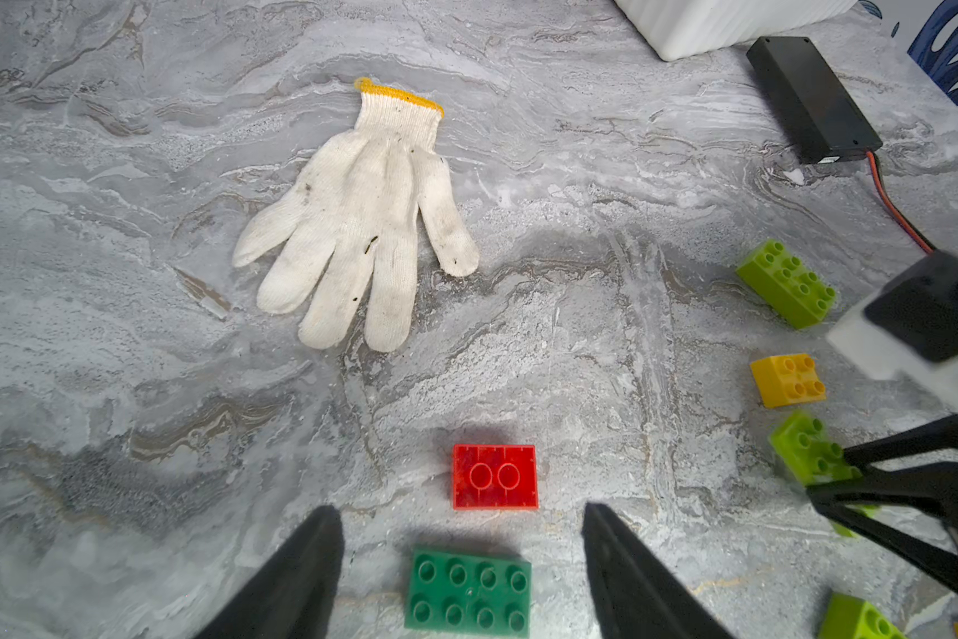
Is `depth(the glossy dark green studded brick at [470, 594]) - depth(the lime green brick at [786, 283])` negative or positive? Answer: negative
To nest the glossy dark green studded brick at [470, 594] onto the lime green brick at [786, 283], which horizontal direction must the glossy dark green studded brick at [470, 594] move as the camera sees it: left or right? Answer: right
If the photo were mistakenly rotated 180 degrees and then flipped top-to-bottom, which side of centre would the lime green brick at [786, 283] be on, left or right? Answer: left
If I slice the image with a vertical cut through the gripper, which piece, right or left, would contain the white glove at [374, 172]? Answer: left
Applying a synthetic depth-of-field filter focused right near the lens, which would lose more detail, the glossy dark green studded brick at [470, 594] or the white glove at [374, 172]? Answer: the white glove
